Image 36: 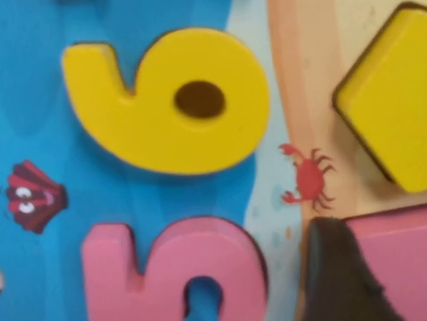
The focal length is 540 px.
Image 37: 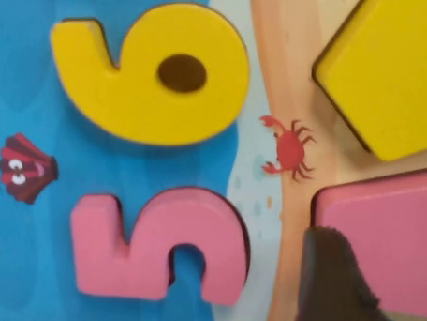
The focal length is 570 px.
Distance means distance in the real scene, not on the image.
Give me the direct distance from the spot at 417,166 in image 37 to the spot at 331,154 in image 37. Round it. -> About 2 cm.
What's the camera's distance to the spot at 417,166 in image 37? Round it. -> About 13 cm.
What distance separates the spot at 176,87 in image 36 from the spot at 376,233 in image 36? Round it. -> About 5 cm.
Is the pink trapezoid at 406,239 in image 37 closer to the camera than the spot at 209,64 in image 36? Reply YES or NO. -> NO.
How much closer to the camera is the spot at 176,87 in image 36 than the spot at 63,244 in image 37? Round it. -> 3 cm.
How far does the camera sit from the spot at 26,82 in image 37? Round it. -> About 12 cm.
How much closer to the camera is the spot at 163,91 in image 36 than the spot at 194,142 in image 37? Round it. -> 2 cm.
